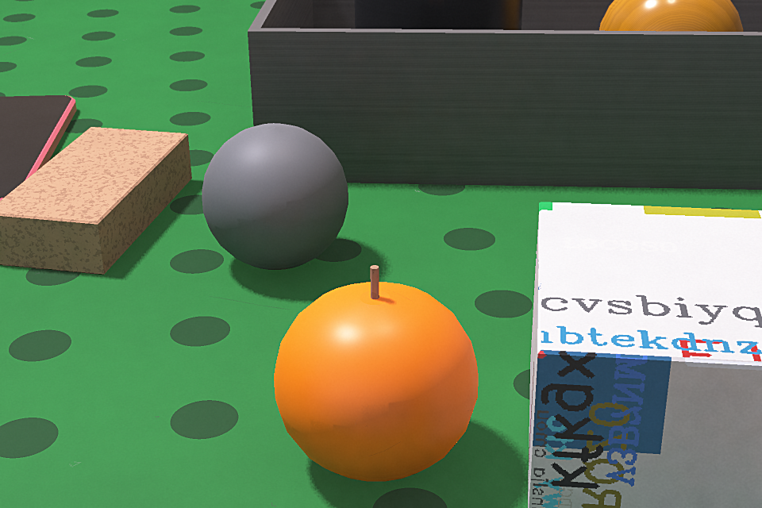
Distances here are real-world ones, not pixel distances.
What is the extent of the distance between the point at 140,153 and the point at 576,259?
0.258 m

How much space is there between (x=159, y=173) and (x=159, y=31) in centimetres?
30.4

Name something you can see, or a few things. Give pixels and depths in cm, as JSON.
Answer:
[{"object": "ball", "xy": [275, 196], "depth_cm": 45.3}]

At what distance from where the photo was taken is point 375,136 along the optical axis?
0.559 meters

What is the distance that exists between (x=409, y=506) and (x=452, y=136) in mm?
245

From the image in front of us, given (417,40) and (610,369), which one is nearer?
(610,369)

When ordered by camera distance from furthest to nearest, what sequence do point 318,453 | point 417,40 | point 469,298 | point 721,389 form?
1. point 417,40
2. point 469,298
3. point 318,453
4. point 721,389

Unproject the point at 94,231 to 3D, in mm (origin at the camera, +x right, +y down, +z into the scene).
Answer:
(-116, -9, 478)

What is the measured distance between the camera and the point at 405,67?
543 mm

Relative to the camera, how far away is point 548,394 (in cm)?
31.3

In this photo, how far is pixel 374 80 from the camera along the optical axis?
21.52 inches

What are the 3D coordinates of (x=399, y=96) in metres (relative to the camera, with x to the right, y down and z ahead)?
(0.009, -0.074, 0.549)

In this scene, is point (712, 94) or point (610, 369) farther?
point (712, 94)

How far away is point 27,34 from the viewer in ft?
2.650

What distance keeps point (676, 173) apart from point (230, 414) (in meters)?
0.267

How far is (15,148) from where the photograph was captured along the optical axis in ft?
1.948

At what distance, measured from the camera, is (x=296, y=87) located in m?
0.551

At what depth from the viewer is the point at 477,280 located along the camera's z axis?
47.9 centimetres
